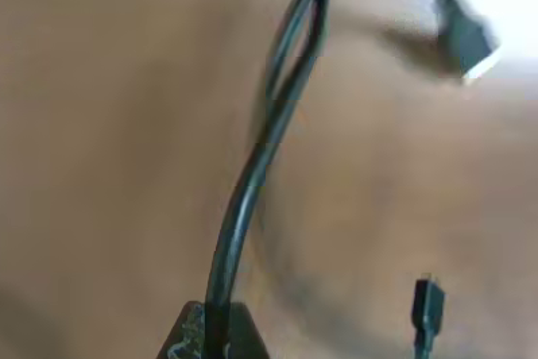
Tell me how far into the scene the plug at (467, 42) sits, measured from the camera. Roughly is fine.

Roughly 23 cm from the viewpoint.

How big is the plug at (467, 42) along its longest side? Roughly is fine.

My estimate is 4 cm.

